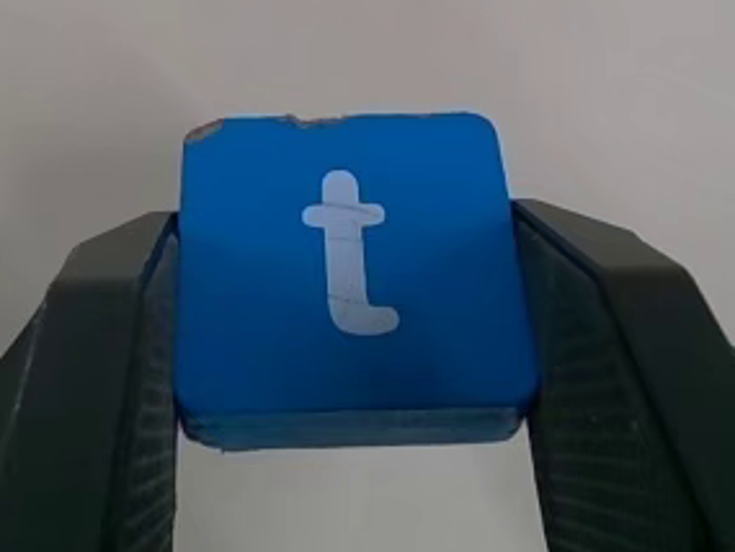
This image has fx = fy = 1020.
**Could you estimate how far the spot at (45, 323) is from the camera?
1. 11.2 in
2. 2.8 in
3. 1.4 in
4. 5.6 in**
2

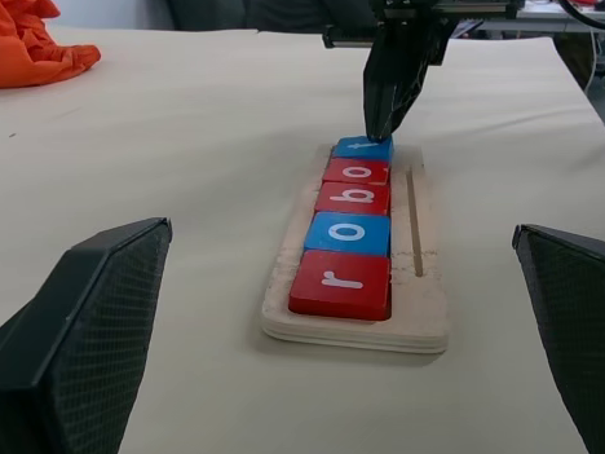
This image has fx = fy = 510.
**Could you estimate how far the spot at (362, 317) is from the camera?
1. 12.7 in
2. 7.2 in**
2

